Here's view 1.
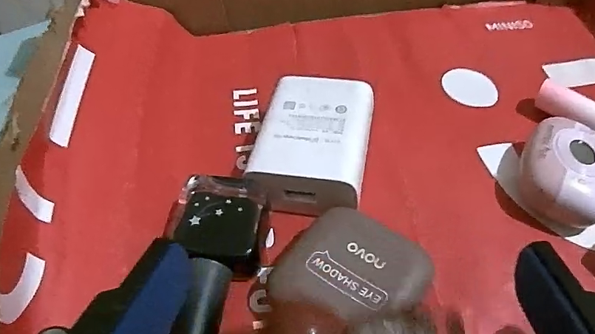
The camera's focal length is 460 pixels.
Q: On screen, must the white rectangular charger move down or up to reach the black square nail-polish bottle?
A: Down
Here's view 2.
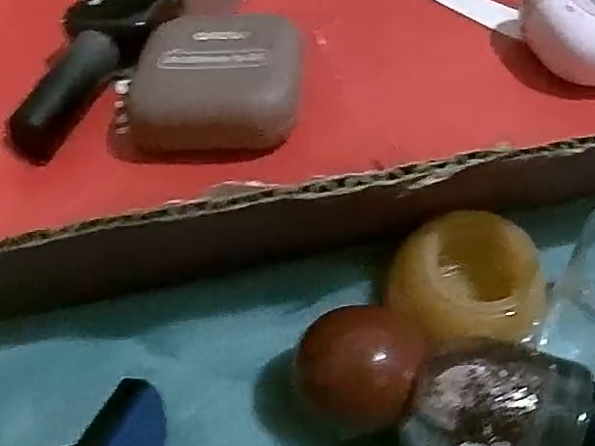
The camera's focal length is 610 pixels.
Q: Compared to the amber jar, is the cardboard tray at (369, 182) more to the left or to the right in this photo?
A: Left
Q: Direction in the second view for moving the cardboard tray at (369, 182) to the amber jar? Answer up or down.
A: Down
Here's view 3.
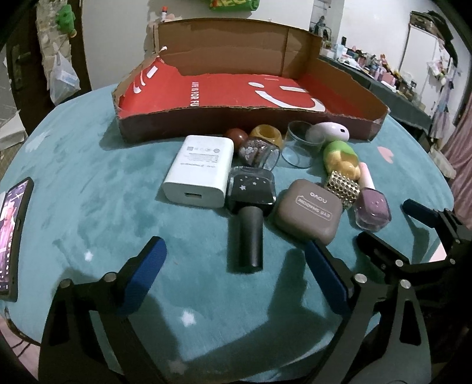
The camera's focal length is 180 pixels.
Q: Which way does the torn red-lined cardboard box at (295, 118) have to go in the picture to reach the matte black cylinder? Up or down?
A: Down
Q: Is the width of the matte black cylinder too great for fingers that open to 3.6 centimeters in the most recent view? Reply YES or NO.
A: NO
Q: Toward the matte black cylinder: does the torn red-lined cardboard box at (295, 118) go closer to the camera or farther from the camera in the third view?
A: Closer
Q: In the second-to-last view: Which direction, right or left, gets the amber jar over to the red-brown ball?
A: Left
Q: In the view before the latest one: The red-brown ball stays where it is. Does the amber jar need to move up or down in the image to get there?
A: Down
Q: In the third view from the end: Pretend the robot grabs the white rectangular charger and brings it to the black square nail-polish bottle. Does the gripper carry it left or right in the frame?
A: Left
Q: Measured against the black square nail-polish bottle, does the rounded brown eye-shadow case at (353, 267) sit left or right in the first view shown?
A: Right
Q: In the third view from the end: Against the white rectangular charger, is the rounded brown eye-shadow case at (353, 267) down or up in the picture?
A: Down
